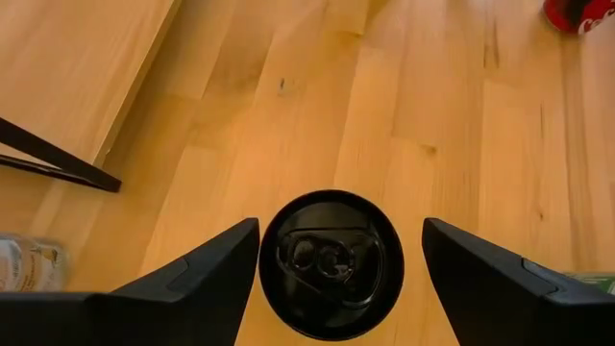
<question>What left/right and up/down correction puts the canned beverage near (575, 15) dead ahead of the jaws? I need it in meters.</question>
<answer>right 0.291 m, then up 0.108 m</answer>
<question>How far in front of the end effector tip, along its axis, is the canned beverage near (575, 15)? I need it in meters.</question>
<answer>0.298 m</answer>
